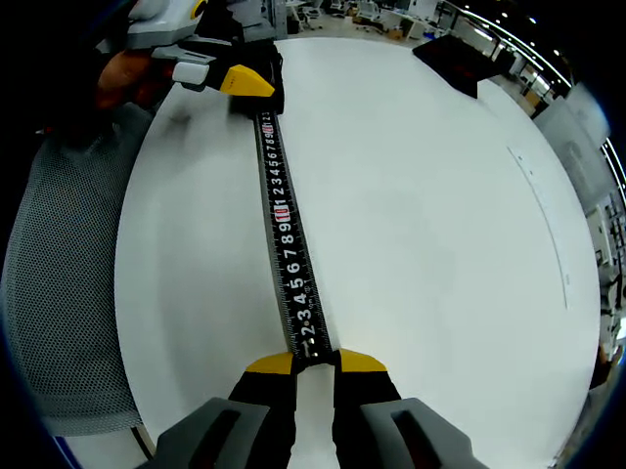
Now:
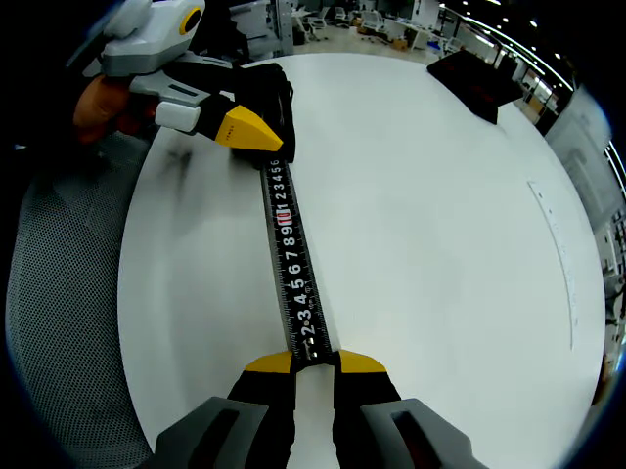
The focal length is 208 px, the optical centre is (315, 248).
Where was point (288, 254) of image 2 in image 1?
moved
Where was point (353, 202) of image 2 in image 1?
[331, 141]
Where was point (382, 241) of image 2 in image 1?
[357, 168]
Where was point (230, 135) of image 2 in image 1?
[232, 84]
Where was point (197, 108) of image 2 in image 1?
[206, 66]
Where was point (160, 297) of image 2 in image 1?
[157, 227]
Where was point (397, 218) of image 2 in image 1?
[370, 153]
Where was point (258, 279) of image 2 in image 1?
[247, 198]
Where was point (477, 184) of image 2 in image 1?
[449, 136]
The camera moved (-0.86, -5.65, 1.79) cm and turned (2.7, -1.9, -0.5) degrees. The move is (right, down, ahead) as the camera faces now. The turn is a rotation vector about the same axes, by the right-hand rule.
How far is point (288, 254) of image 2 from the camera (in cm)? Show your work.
In image 1: it moved, so can't triangulate
Depth ≈ 12.7 cm
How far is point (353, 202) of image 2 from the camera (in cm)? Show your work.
In image 1: (331, 141)
Lens distortion: too large to triangulate
Depth ≈ 16.6 cm
